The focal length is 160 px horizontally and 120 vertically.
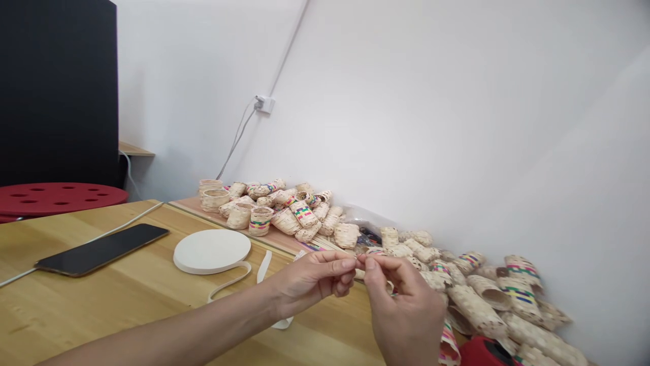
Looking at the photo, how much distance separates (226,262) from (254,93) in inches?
35.70

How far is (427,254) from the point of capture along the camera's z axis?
576 millimetres

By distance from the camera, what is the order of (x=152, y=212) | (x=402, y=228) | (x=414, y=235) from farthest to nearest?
(x=402, y=228) > (x=414, y=235) > (x=152, y=212)

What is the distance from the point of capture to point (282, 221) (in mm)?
553

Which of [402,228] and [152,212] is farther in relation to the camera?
[402,228]

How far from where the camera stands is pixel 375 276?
169mm

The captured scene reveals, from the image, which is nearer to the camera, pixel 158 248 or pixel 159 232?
pixel 158 248

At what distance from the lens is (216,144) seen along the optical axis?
36.04 inches

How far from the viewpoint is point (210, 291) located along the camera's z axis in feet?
1.023

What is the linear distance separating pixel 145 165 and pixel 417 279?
1.548 meters

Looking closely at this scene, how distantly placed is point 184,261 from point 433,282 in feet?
1.989

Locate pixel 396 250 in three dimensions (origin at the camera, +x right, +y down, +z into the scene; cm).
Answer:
(25.0, 30.2, 55.0)

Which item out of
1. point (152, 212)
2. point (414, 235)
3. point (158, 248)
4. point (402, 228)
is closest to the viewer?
point (158, 248)

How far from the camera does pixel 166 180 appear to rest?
1028 millimetres

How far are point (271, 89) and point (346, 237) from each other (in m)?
0.933

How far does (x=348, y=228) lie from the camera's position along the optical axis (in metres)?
0.601

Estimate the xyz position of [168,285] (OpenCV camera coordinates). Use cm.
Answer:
(-29.6, 25.6, 30.7)

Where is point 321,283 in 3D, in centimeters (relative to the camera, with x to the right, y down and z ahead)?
(-0.2, 18.3, 22.4)

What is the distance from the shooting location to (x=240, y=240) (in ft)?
1.478

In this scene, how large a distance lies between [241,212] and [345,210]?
47.8 cm

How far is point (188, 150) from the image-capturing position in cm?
95.8

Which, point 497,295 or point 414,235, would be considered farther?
point 414,235

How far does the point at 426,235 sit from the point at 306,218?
53.1 cm
